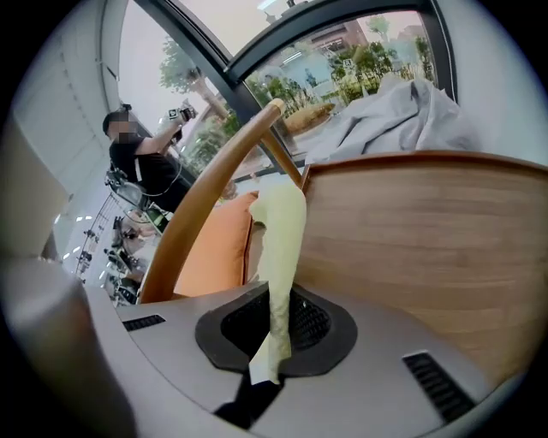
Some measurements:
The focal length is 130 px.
Operator: In this image, which is closer: the spot at <320, 150> or the spot at <306, 294>? Tell me briefly.
Robot: Pretty sure it's the spot at <306, 294>.
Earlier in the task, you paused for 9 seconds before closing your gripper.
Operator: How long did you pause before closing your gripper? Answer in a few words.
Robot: 9 seconds
Operator: Work out how far the cloth @ <281, 249> is from the camera's viewpoint. Tell me briefly.
Robot: 9 centimeters, roughly.
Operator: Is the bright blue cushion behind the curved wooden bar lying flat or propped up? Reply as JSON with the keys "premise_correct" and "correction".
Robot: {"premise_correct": false, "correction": "The cushion behind the curved wooden bar is orange, not blue."}
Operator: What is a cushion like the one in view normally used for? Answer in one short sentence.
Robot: It is used to make sitting or leaning back more comfortable.
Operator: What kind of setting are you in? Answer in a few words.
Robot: Indoors, beside large windows
